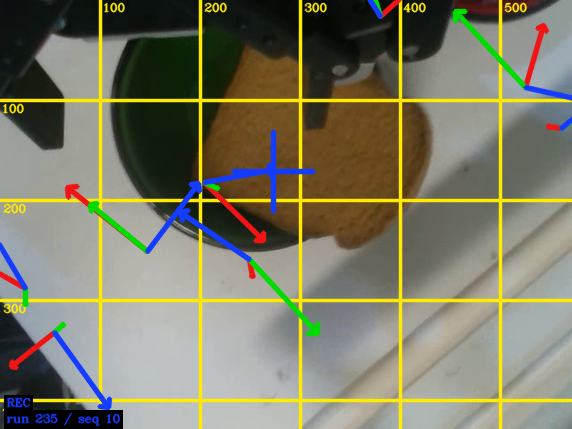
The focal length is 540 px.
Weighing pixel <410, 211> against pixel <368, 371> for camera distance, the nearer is pixel <368, 371>.
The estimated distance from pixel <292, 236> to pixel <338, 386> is 0.147 meters.
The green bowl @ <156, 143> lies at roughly 0.314 meters from the camera.
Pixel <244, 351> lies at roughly 0.382 meters from the camera.
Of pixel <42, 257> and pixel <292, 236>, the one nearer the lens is pixel <292, 236>.
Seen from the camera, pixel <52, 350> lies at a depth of 0.368 meters.
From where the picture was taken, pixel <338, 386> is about 0.393 meters away.
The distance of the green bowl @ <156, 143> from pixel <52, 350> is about 0.165 meters.
